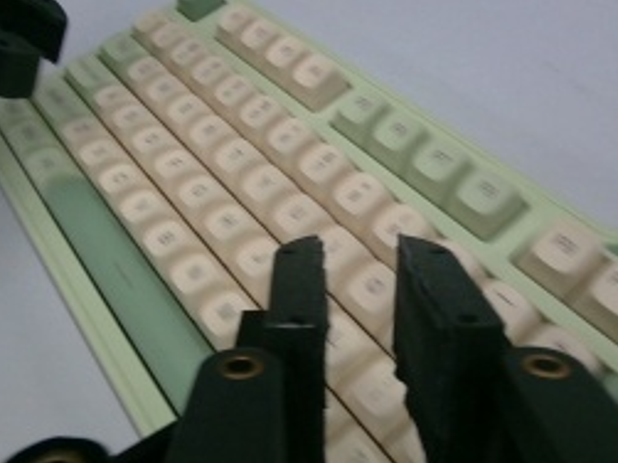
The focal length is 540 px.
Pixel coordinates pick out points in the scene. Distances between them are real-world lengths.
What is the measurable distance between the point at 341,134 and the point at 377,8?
135 millimetres

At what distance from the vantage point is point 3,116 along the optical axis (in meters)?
0.238

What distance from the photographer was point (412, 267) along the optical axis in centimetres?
9.1

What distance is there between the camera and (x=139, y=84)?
0.234 m

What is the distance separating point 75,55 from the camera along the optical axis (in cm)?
31.3

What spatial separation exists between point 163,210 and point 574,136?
0.553 feet

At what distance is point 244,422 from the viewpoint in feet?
0.199

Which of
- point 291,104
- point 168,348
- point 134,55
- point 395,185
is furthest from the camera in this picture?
point 134,55

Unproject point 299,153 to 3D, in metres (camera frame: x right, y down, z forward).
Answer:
(-0.003, -0.027, 0.191)

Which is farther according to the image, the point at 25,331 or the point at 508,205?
the point at 25,331

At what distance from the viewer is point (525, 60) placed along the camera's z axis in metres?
0.257

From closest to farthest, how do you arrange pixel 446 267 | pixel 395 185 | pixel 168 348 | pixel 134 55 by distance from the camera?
pixel 446 267 < pixel 168 348 < pixel 395 185 < pixel 134 55

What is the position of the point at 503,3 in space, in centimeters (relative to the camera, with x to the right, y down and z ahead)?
(10.4, -12.2, 28.7)

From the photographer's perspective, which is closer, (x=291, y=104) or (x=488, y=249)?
(x=488, y=249)

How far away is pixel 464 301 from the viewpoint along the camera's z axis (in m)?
0.079

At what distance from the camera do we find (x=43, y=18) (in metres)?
0.209

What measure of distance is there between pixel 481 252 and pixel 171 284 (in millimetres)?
97

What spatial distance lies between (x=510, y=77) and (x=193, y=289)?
0.180 m

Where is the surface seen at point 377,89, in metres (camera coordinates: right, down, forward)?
(0.026, -0.053, 0.203)

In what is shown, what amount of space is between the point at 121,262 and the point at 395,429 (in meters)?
0.103

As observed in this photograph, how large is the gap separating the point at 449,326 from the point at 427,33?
241 mm

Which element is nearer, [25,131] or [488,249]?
[488,249]

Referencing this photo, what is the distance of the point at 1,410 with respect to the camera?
0.181 m
